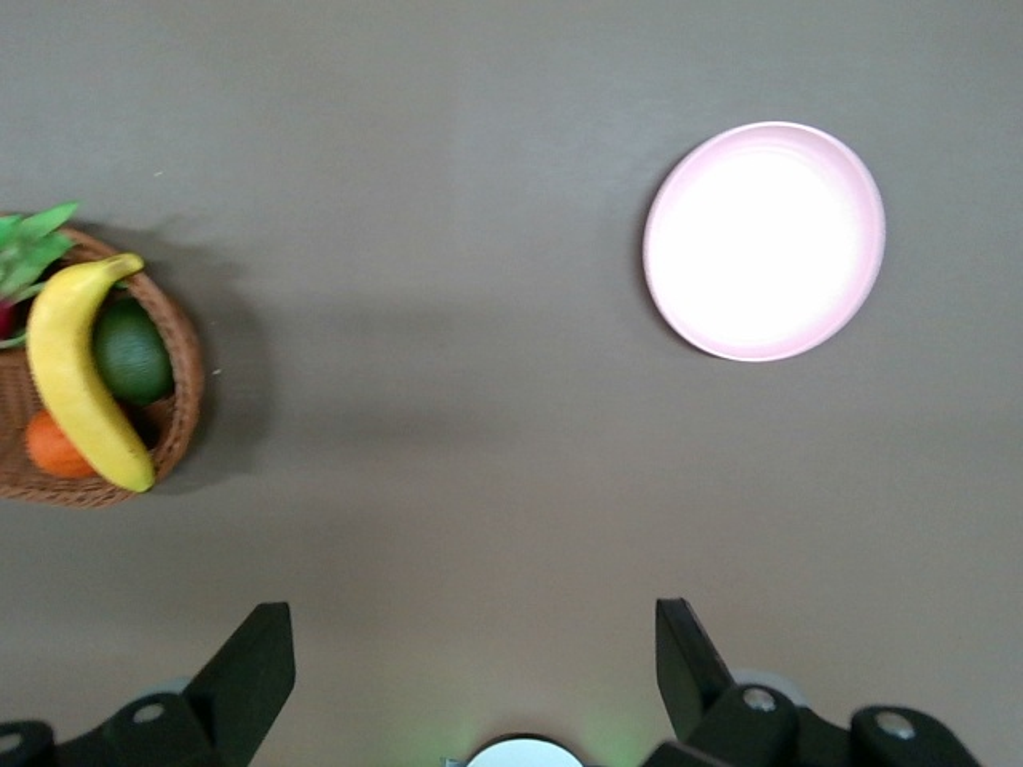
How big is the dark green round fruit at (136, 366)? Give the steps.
Real size ~ 8.3 cm
Opposite edges: (107, 309), (154, 402)
Apparent size = sqrt((154 - 107)**2 + (402 - 309)**2) = 104 px
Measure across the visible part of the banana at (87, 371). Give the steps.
Real size ~ 16.1 cm
Opposite edges: (82, 265), (93, 467)
Apparent size = sqrt((93 - 82)**2 + (467 - 265)**2) = 202 px
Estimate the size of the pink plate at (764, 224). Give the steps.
Real size ~ 20.0 cm
Opposite edges: (644, 241), (883, 241)
Apparent size = 883 - 644 = 239 px
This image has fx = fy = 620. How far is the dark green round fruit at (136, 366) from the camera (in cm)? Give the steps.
Depth = focal length * real size / apparent size = 620 * 8.3 / 104 = 49.5 cm
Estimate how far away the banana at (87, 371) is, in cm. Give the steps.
Depth = focal length * real size / apparent size = 620 * 16.1 / 202 = 49.4 cm
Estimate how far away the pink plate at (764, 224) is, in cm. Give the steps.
Depth = focal length * real size / apparent size = 620 * 20.0 / 239 = 51.9 cm
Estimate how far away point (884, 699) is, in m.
0.649
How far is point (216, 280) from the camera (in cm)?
55.7
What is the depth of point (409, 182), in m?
0.532
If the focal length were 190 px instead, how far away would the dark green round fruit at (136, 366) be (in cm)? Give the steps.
Depth = focal length * real size / apparent size = 190 * 8.3 / 104 = 15.2 cm
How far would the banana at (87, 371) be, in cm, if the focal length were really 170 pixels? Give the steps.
Depth = focal length * real size / apparent size = 170 * 16.1 / 202 = 13.5 cm
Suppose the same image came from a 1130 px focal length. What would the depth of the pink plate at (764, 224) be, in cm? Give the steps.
Depth = focal length * real size / apparent size = 1130 * 20.0 / 239 = 94.6 cm
